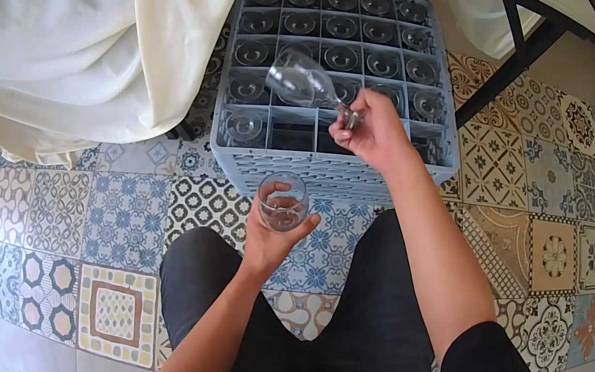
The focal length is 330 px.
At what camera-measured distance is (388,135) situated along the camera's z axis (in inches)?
17.23

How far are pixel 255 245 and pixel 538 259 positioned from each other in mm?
1029

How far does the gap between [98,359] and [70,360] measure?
0.132 metres

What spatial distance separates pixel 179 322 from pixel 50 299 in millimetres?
733

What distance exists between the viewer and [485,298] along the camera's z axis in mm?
344

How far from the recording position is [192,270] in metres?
0.519

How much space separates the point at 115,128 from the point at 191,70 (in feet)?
1.544

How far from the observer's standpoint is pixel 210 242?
53.2cm

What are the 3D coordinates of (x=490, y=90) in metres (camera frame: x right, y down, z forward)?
(0.440, -0.226, 0.626)

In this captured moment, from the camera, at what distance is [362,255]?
611mm

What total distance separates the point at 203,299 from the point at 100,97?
0.555m

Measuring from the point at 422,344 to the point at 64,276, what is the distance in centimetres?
105.0

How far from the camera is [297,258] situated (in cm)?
88.8

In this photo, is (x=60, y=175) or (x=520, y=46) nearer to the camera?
(x=520, y=46)

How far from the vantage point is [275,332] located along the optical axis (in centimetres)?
53.6

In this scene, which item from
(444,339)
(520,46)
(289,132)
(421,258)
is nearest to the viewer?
(444,339)

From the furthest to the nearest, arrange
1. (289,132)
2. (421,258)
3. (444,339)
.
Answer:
(289,132)
(421,258)
(444,339)

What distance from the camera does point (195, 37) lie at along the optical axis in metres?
0.402

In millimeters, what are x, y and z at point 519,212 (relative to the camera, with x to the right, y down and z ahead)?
(784, 73, 951)

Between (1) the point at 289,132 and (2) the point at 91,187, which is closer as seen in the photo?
(1) the point at 289,132

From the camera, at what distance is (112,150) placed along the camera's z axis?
970mm

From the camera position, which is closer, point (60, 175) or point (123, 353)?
point (123, 353)

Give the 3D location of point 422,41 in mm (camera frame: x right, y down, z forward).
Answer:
(310, -361, 706)
